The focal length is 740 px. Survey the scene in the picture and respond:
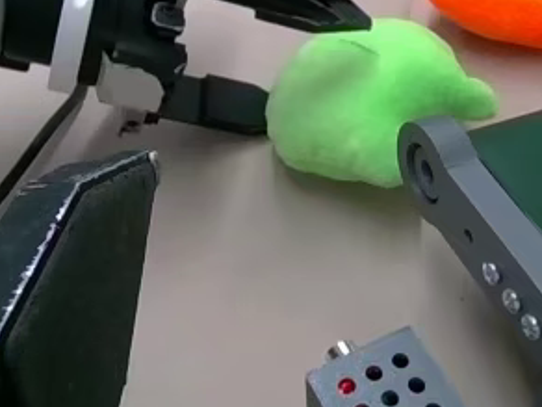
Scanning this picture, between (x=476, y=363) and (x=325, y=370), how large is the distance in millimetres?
64

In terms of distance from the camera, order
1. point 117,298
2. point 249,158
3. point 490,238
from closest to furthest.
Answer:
point 117,298, point 490,238, point 249,158

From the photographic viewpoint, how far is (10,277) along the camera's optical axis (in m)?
0.065

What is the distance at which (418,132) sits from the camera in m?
0.248

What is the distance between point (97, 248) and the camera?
79 millimetres

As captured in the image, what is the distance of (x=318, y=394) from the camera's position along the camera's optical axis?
0.223m

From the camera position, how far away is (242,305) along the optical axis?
0.915 feet

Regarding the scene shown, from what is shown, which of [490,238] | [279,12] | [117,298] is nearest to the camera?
[117,298]

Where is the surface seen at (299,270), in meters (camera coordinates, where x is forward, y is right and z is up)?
(0.289, 0.011, -0.025)

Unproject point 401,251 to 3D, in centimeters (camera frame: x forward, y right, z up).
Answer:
(29.2, 5.2, -1.9)

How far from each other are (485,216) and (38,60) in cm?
17.8

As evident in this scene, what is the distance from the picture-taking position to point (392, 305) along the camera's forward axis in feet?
0.908

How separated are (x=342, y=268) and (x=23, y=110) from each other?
6.77 inches

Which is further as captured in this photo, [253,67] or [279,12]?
[253,67]

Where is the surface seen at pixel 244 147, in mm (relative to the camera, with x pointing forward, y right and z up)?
(334, -12, 26)

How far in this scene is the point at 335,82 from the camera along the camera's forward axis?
0.299m

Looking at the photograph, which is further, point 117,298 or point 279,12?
point 279,12

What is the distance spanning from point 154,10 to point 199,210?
8.5 cm

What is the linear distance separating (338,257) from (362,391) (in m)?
0.077

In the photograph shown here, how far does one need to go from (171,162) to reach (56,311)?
0.863ft

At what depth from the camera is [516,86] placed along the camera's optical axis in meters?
0.352

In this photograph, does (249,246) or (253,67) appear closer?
(249,246)

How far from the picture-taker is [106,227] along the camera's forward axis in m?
0.082
